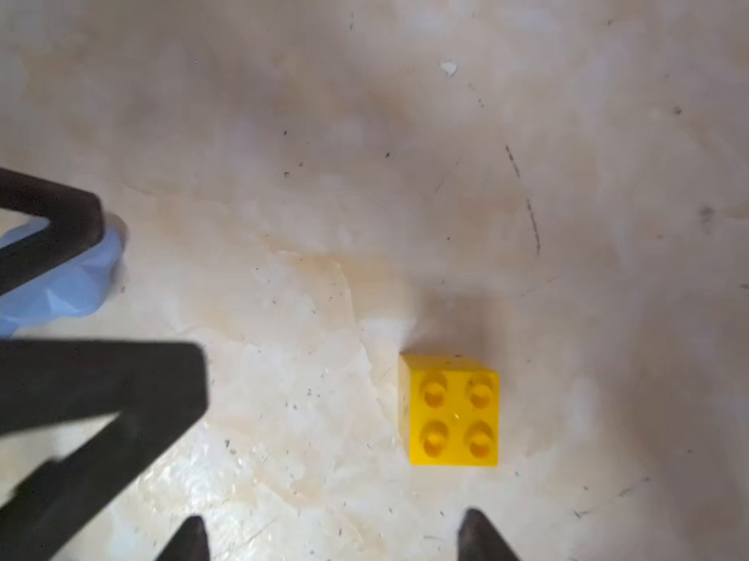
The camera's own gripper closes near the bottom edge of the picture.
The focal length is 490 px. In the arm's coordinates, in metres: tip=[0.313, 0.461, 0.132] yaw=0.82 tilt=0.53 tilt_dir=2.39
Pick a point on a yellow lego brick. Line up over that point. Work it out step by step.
Yellow lego brick: at (446, 385)
Going straight down, the gripper lands at: (327, 418)
Error right in the picture ≈ 0.042 m
Error up in the picture ≈ 0.019 m
Picture right, in the arm's axes = (cos(yaw), sin(yaw)) = (cos(0.82), sin(0.82)) = (0.682, 0.731)
Picture up, in the arm's axes = (-sin(yaw), cos(yaw)) = (-0.731, 0.682)
Move = error right × picture right + error up × picture up = 0.042 × (0.682, 0.731) + 0.019 × (-0.731, 0.682) = (0.015, 0.044) m
Goal = tip + move = (0.313, 0.461) + (0.015, 0.044) = (0.328, 0.505) m
Length of the move = √(0.015² + 0.044²) = 0.046 m
Lined up already (within 0.02 m)? 0.046 ≥ 0.02, so no
